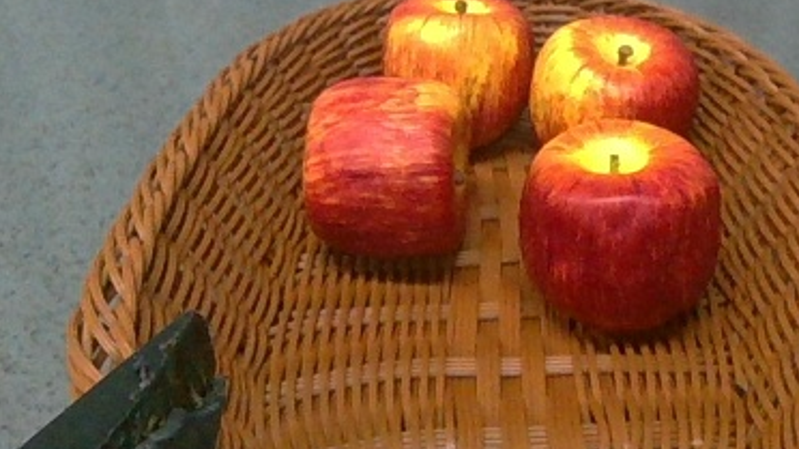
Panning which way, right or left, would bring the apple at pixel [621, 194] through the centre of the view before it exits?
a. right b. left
a
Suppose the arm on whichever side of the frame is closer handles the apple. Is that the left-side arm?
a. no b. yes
a
